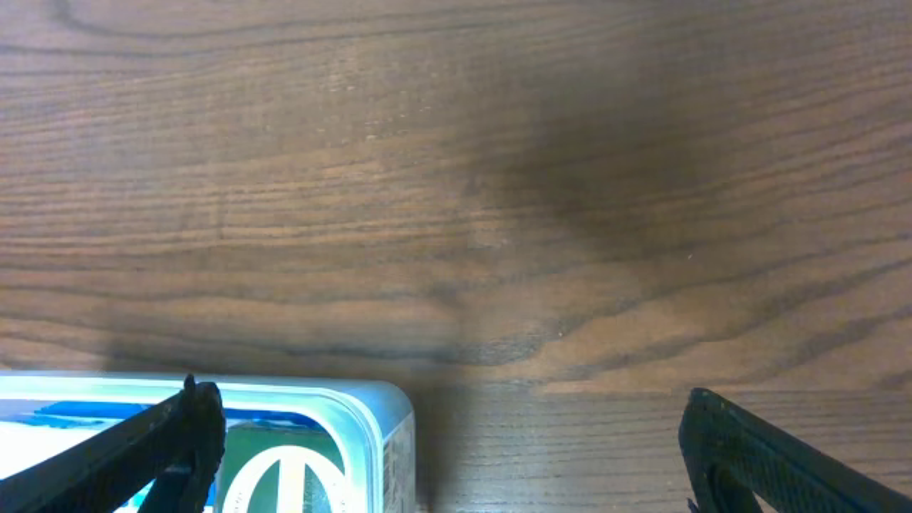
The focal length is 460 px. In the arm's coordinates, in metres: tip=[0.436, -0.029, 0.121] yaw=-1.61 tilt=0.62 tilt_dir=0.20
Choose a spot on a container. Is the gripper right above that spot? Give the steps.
Container: pixel (356, 463)
Going straight down, the gripper lands at: (498, 373)
Error right in the picture: about -0.045 m
Error up in the picture: about -0.027 m
Picture right, in the arm's axes = (cos(yaw), sin(yaw)) = (cos(-1.61), sin(-1.61)) = (-0.039, -0.999)
Picture up, in the arm's axes = (-sin(yaw), cos(yaw)) = (0.999, -0.039)
Move = error right * picture right + error up * picture up = -0.045 * (-0.039, -0.999) + (-0.027) * (0.999, -0.039) = (-0.025, 0.046) m
New position = tip + move = (0.436, -0.029) + (-0.025, 0.046) = (0.411, 0.017) m
Distance to move = sqrt((-0.025)^2 + 0.046^2) = 0.052 m
Lined up (within 0.02 m)? 0.052 >= 0.02, so no
